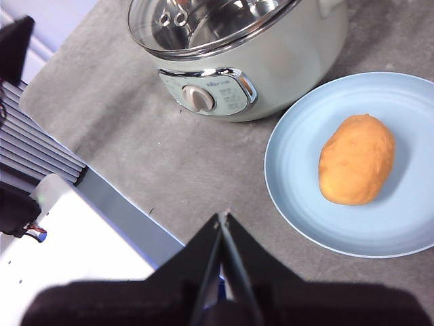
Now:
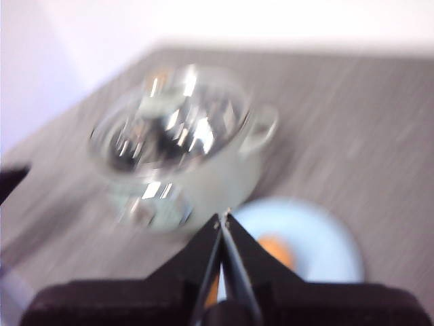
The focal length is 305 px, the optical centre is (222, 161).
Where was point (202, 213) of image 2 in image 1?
[271, 96]
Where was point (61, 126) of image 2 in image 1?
[107, 12]
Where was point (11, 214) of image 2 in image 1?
[79, 112]
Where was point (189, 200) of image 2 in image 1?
[253, 81]
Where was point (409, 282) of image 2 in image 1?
out of view
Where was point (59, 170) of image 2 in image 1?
[113, 62]
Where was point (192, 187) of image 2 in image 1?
[257, 65]
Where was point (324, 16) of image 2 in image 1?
out of view
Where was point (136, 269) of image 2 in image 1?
[204, 162]
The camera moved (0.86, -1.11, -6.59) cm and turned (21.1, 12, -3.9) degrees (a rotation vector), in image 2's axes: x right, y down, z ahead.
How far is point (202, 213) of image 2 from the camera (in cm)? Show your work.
Match in image 1: (271, 96)
Lens distortion: small
Without the rotation = (271, 96) rotated by (-21.1, -12, 3.9) degrees = (206, 211)
Shift in x = 206 - 202 = 4 px, too small to triangulate
Depth ≈ 41.8 cm
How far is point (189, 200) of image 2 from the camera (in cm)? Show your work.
Match in image 1: (253, 81)
Lens distortion: small
Without the rotation = (253, 81) rotated by (-21.1, -12, 3.9) degrees = (190, 196)
Shift in y = 196 - 200 = -4 px, too small to triangulate
Depth ≈ 39.8 cm
